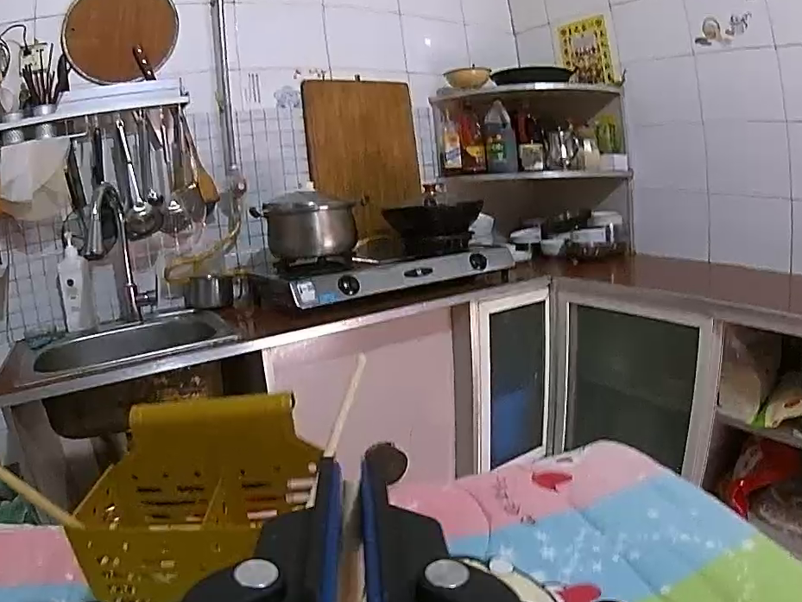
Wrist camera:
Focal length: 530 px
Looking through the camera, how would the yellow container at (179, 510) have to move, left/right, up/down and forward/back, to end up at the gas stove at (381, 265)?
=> 7.9 inches to the right, 11.5 inches up, 41.7 inches forward
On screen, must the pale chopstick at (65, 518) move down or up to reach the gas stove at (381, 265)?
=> up
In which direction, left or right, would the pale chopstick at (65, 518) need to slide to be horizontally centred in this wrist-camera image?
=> right
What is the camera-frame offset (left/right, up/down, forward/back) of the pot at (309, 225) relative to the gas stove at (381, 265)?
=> 7.3 inches to the left, 4.0 inches up, 1.2 inches back
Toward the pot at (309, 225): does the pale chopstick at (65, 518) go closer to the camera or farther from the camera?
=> farther
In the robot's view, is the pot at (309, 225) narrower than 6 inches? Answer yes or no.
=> no
